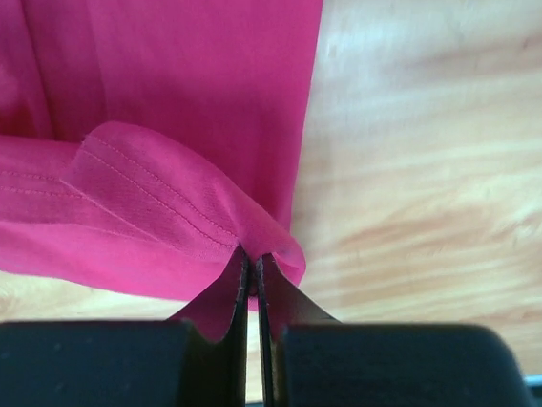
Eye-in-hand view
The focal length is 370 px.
Can you see whether the surface at (397, 167) or the surface at (529, 290) is farther from the camera?
It's the surface at (529, 290).
Can you see whether the surface at (328, 18) or the surface at (521, 232) is farther from the camera?
It's the surface at (521, 232).
Can you see whether the surface at (448, 296) or the surface at (13, 238) is farther from the camera?
It's the surface at (448, 296).
depth from camera for the surface at (135, 221)
146 mm or so.
